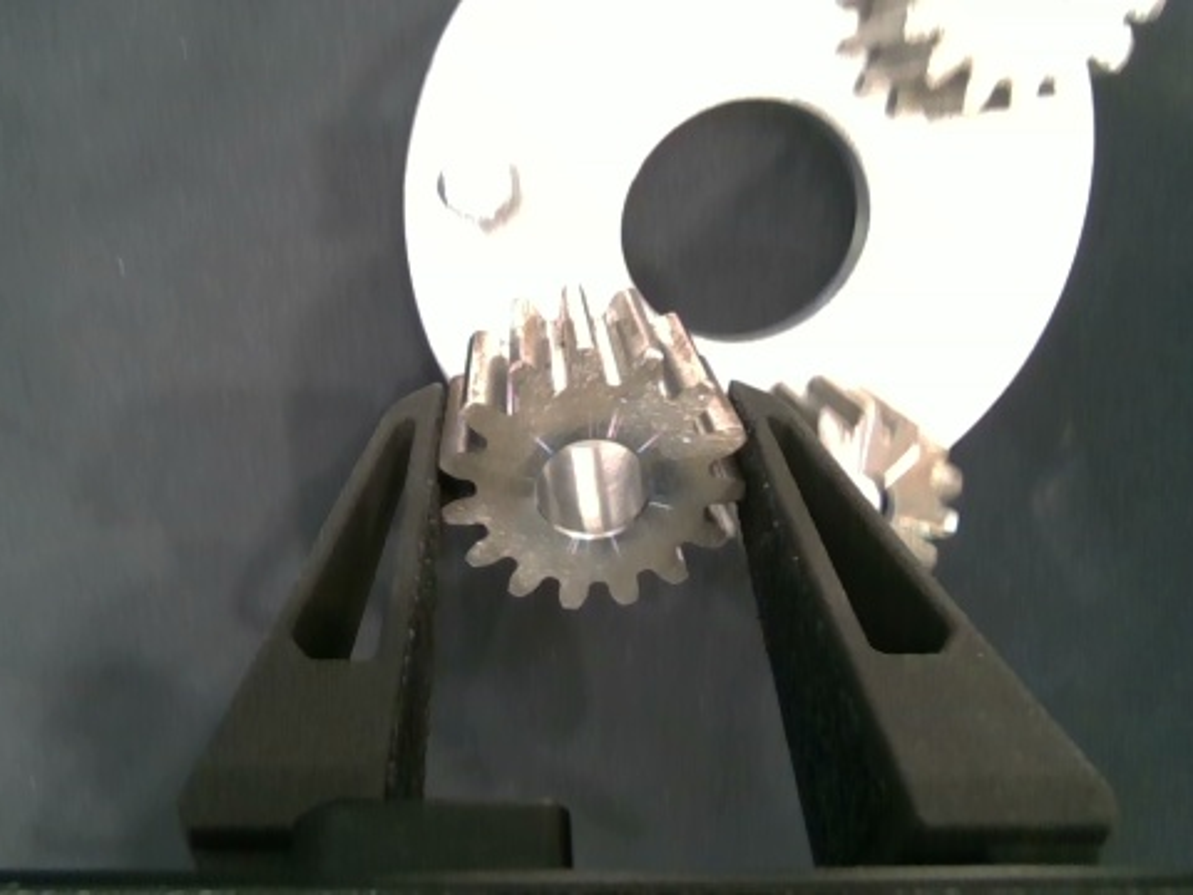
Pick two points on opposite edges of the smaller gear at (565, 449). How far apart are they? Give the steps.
Physical size ≈ 3.8 cm
Endpoints: (443, 449), (736, 449)
Size in pixels = 736 - 443 = 293 px
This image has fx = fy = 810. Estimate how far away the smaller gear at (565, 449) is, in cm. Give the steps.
Depth = focal length · physical size / size in pixels = 810 · 3.8 / 293 = 10.5 cm
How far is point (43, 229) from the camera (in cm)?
17.2
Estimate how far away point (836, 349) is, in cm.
17.4
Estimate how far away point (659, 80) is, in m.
0.156
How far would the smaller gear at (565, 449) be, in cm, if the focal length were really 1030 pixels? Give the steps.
Depth = focal length · physical size / size in pixels = 1030 · 3.8 / 293 = 13.4 cm
